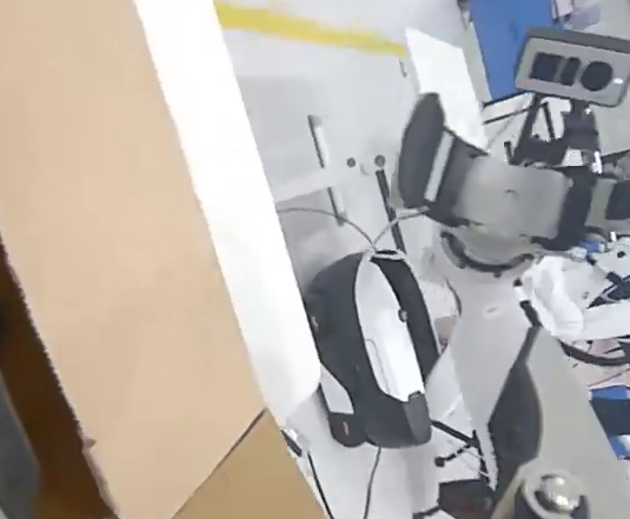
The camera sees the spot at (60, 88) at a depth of 0.208 metres.
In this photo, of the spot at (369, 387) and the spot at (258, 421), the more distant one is the spot at (369, 387).
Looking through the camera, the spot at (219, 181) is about 0.593 metres away.
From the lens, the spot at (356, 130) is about 3.074 metres away.
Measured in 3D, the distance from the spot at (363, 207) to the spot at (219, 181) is 2.301 metres.
